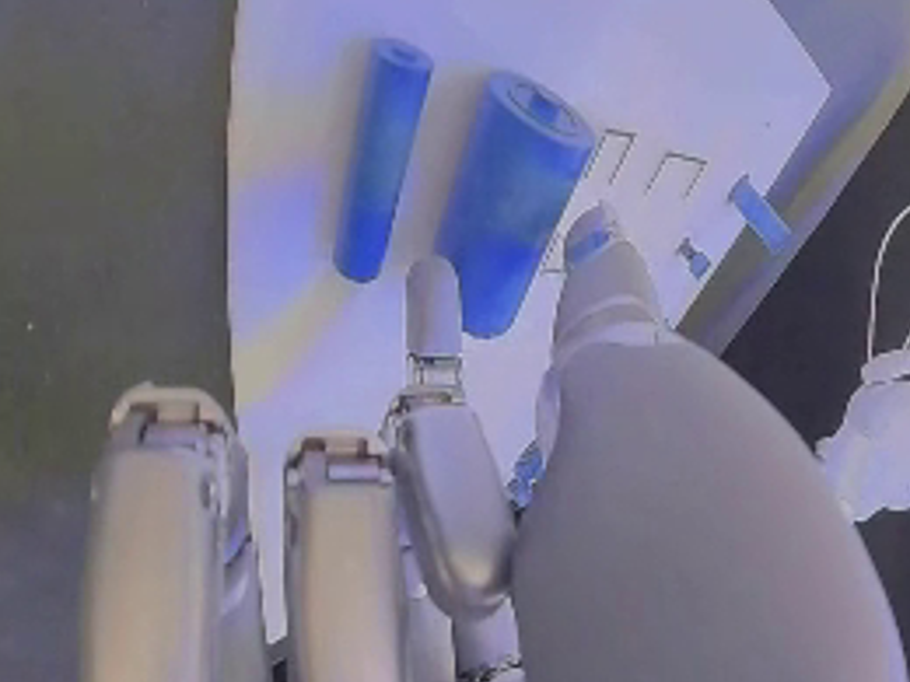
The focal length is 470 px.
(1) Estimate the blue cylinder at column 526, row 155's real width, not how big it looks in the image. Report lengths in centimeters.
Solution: The physical width of the blue cylinder at column 526, row 155 comes out to 2.9 cm.
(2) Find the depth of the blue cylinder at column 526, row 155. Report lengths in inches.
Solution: The blue cylinder at column 526, row 155 sits 4.5 in from the camera.
